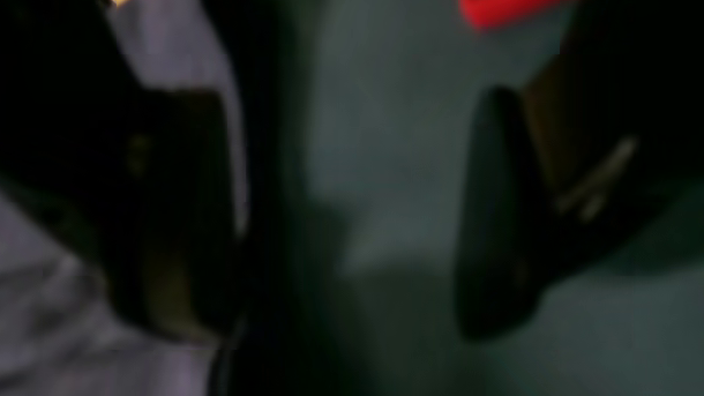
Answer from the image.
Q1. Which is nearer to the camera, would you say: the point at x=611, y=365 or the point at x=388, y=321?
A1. Should be the point at x=611, y=365.

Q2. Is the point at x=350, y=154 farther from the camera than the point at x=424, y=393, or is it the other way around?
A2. The point at x=350, y=154, it's more distant.

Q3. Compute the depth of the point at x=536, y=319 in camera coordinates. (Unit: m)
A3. Its depth is about 0.121 m.

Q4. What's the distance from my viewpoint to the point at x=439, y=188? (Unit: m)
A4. The depth is 0.141 m.

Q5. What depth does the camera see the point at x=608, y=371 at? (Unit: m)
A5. Looks like 0.112 m.

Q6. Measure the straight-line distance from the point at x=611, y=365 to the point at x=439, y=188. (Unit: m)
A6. Looks like 0.053 m.

